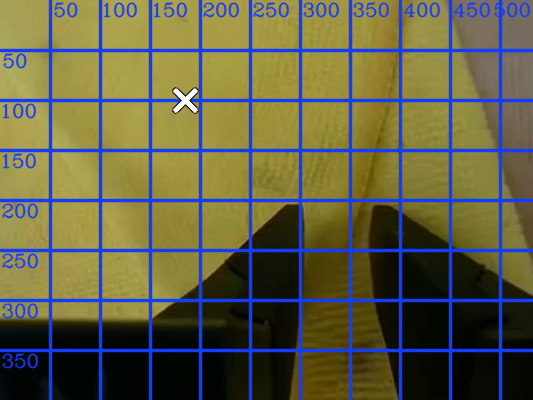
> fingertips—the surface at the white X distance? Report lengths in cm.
around 5.6 centimetres
